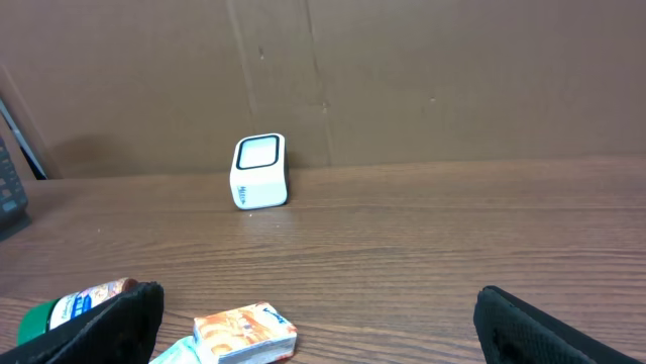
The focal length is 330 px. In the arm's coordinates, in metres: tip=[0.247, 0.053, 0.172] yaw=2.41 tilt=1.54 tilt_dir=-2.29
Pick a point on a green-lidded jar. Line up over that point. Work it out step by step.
Green-lidded jar: pixel (55, 312)
Where the gripper would land: below the picture
Gap right in the picture ≈ -0.253 m
Gap up in the picture ≈ 0.130 m
Picture right, in the arm's axes = (cos(yaw), sin(yaw)) = (cos(2.41), sin(2.41)) = (-0.744, 0.668)
Picture up, in the arm's axes = (-sin(yaw), cos(yaw)) = (-0.668, -0.744)
Move = gap right × picture right + gap up × picture up = -0.253 × (-0.744, 0.668) + 0.130 × (-0.668, -0.744) = (0.101, -0.266) m
Goal = tip + move = (0.247, 0.053) + (0.101, -0.266) = (0.348, -0.213) m
Distance to move = √(0.101² + (-0.266)²) = 0.285 m
Lined up before moving (within 0.02 m)? 0.285 ≥ 0.02, so no
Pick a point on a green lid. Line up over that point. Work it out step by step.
Green lid: pixel (34, 324)
Where the gripper would land: below the picture
Gap right in the picture ≈ -0.267 m
Gap up in the picture ≈ 0.123 m
Picture right, in the arm's axes = (cos(yaw), sin(yaw)) = (cos(2.41), sin(2.41)) = (-0.744, 0.668)
Picture up, in the arm's axes = (-sin(yaw), cos(yaw)) = (-0.668, -0.744)
Move = gap right × picture right + gap up × picture up = -0.267 × (-0.744, 0.668) + 0.123 × (-0.668, -0.744) = (0.116, -0.270) m
Goal = tip + move = (0.247, 0.053) + (0.116, -0.270) = (0.363, -0.217) m
Distance to move = √(0.116² + (-0.270)²) = 0.294 m
Lined up before moving (within 0.02 m)? 0.294 ≥ 0.02, so no
